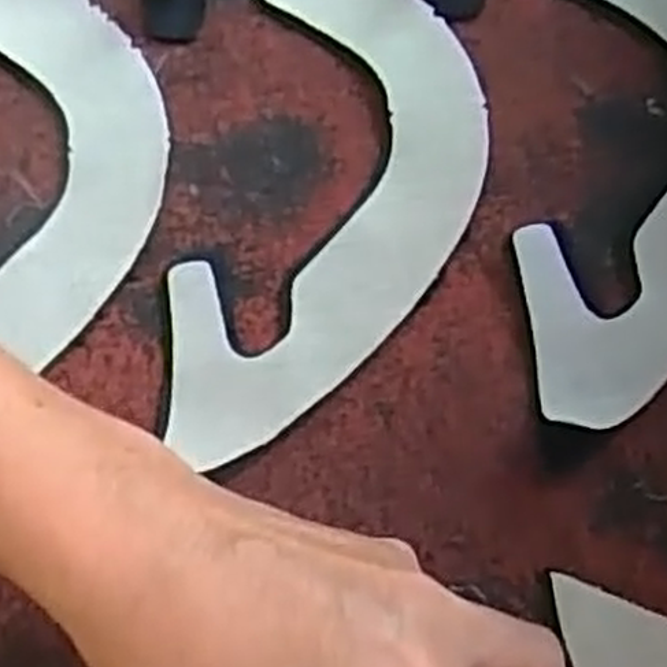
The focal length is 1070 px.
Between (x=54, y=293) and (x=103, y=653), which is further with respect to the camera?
(x=54, y=293)

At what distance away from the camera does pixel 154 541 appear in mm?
252

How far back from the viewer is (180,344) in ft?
1.172

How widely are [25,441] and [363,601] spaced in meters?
0.086

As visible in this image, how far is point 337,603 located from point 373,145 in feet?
0.615

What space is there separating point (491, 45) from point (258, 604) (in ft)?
0.794

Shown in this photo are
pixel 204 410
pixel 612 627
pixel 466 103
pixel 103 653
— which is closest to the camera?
pixel 103 653

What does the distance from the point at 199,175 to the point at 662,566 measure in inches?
8.14

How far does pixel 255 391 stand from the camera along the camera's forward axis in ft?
1.140

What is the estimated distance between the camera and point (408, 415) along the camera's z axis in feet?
1.130

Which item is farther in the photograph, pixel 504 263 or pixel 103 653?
pixel 504 263

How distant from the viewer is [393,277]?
0.361 meters

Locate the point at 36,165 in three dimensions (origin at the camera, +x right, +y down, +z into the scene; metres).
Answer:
(-0.105, -0.060, 0.395)

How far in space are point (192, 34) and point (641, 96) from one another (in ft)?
0.561

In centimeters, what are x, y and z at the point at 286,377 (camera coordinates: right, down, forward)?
(-1.5, 1.4, 34.9)

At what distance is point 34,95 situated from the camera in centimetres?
40.9

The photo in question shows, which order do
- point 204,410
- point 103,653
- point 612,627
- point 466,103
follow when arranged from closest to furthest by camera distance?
point 103,653
point 612,627
point 204,410
point 466,103

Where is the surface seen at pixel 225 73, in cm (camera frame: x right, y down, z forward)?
(-4.0, -9.7, 40.6)

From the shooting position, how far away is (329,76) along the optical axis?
0.400 m

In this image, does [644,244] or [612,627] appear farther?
[644,244]

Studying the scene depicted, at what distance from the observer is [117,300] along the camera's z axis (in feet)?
1.215

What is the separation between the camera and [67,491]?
0.819 feet

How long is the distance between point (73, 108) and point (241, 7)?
0.076m
